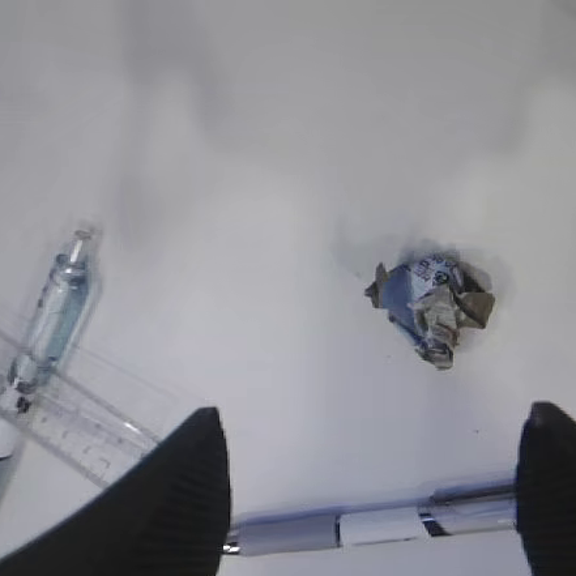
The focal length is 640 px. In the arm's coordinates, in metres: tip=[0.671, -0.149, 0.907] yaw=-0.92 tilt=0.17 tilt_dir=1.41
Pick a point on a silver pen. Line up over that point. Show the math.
Silver pen: pixel (361, 529)
Where the gripper would land: (399, 273)
Gap right in the picture ≈ -0.013 m
Gap up in the picture ≈ -0.097 m
Picture right, in the arm's axes = (cos(yaw), sin(yaw)) = (cos(-0.92), sin(-0.92)) = (0.606, -0.796)
Picture up, in the arm's axes = (-sin(yaw), cos(yaw)) = (0.796, 0.606)
Move = gap right * picture right + gap up * picture up = -0.013 * (0.606, -0.796) + (-0.097) * (0.796, 0.606) = (-0.085, -0.048) m
New position = tip + move = (0.671, -0.149) + (-0.085, -0.048) = (0.586, -0.197) m
Length of the move = sqrt((-0.085)^2 + (-0.048)^2) = 0.098 m
Lined up to begin with (within 0.02 m)? 0.098 >= 0.02, so no
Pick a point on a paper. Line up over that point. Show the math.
Paper: pixel (431, 304)
Where the gripper would land: (399, 273)
Gap right in the picture ≈ 0.011 m
Gap up in the picture ≈ -0.007 m
Picture right, in the arm's axes = (cos(yaw), sin(yaw)) = (cos(-0.92), sin(-0.92)) = (0.606, -0.796)
Picture up, in the arm's axes = (-sin(yaw), cos(yaw)) = (0.796, 0.606)
Move = gap right * picture right + gap up * picture up = 0.011 * (0.606, -0.796) + (-0.007) * (0.796, 0.606) = (0.001, -0.013) m
New position = tip + move = (0.671, -0.149) + (0.001, -0.013) = (0.672, -0.162) m
Length of the move = sqrt(0.001^2 + (-0.013)^2) = 0.013 m
Lined up to begin with (within 0.02 m)? 0.013 < 0.02, so yes
